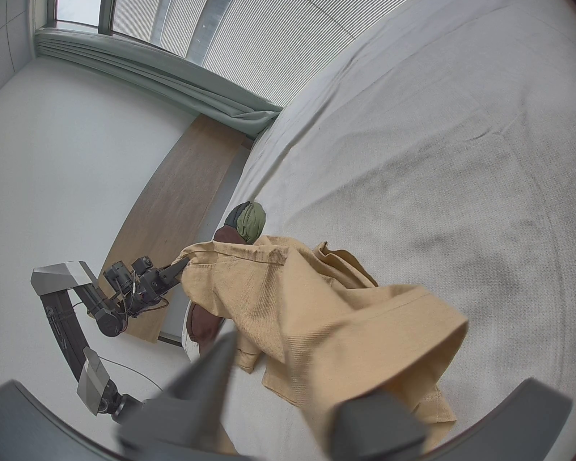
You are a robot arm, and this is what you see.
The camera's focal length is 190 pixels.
How far is the point at [169, 250] from where the picture was taken? No need to be exact. -> 86 cm
Depth ordering question: the point at [173, 340] in front of the point at [147, 141] relative to the camera? Yes or no? -> Yes
Need the farther of the point at [287, 87] and the point at [164, 224] from the camera. -> The point at [287, 87]
what's the real distance the point at [111, 134] to the point at [147, 141]
No need to be exact. -> 25 cm
What's the z-distance of the point at [217, 258] from the camera? No need to be exact. -> 29 cm
Estimate how far from the lens the point at [111, 134] is. No need to be exact. -> 81 cm
What is the direct line distance between the point at [217, 258] and the point at [164, 224]? No need to be exact. -> 81 cm
